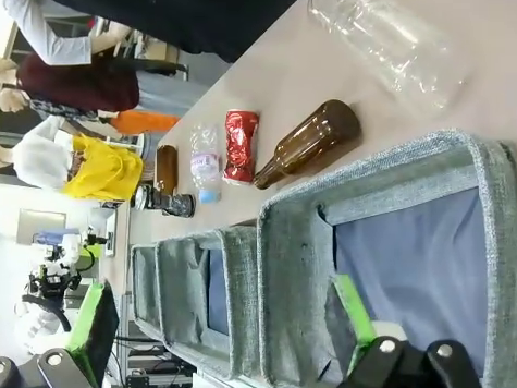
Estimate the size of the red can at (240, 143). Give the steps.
Actual span ≈ 12.2 cm
Edges: (239, 183), (242, 110)
Span in pixels = √((242 − 239)² + (183 − 110)²) = 73 px
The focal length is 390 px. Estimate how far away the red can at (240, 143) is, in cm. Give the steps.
Depth = focal length × actual span / span in pixels = 390 × 12.2 / 73 = 65.2 cm
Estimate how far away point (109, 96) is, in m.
2.10
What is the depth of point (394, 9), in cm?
37.9
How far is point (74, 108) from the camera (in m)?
2.15
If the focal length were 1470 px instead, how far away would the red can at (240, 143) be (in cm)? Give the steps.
Depth = focal length × actual span / span in pixels = 1470 × 12.2 / 73 = 245.7 cm
